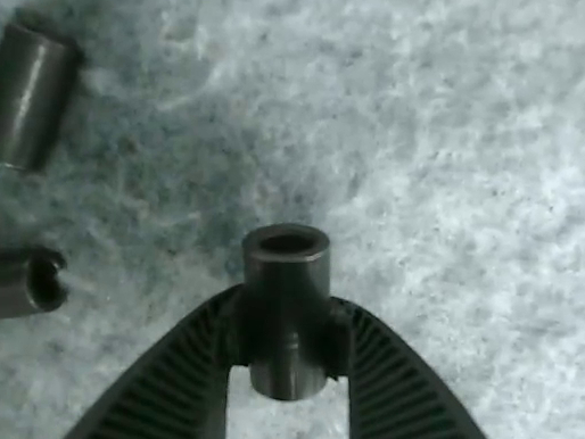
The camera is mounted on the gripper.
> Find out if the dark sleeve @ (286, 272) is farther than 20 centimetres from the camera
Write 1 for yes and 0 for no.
0
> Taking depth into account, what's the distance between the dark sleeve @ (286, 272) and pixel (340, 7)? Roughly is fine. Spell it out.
seven centimetres
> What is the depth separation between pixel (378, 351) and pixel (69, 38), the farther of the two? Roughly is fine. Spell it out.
four centimetres
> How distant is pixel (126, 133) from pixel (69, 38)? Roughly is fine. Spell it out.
three centimetres
